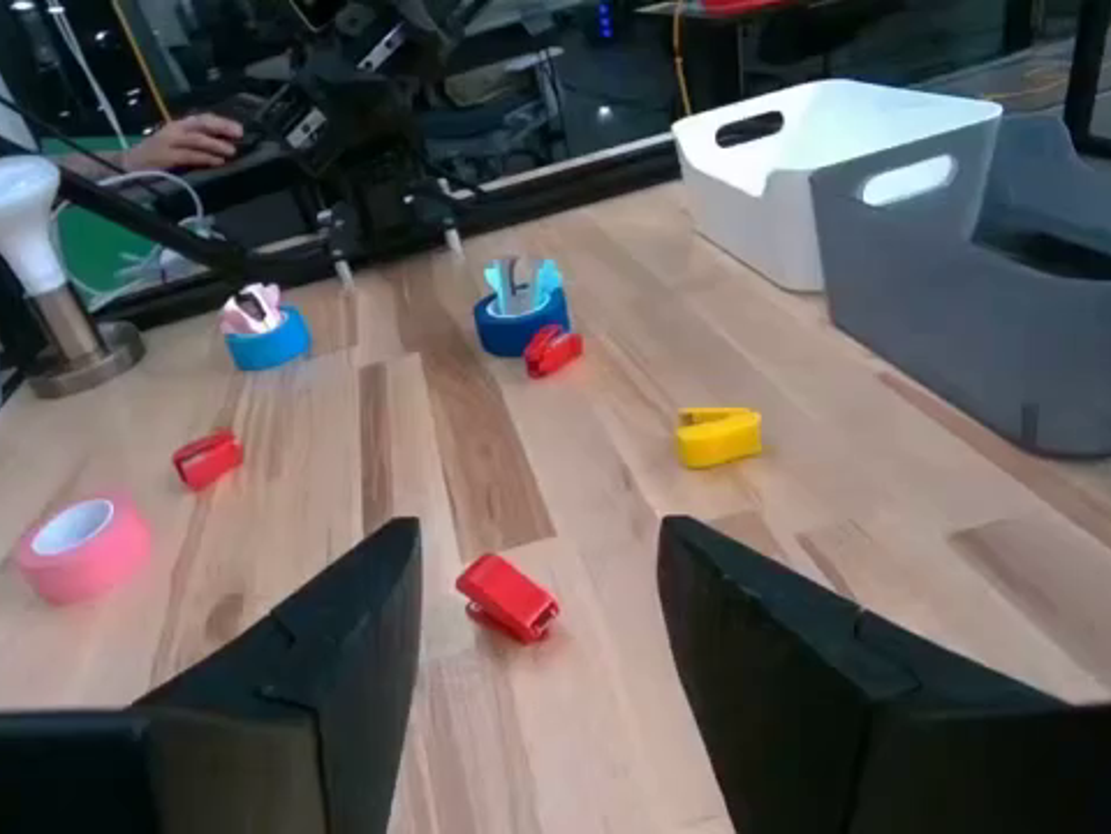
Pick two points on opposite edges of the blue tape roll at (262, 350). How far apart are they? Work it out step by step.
Actual size ≈ 5.7 cm
Edge pixels: (235, 358), (304, 325)
Apparent size = √((304 - 235)² + (358 - 325)²) = 76 px
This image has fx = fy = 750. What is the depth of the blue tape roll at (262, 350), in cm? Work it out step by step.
Depth = focal length · actual size / apparent size = 750 · 5.7 / 76 = 56.2 cm
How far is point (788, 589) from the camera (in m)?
0.080
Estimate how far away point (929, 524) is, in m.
0.283
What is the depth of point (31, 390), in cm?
64.6
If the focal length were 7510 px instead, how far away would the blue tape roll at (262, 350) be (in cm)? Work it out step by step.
Depth = focal length · actual size / apparent size = 7510 · 5.7 / 76 = 563.2 cm
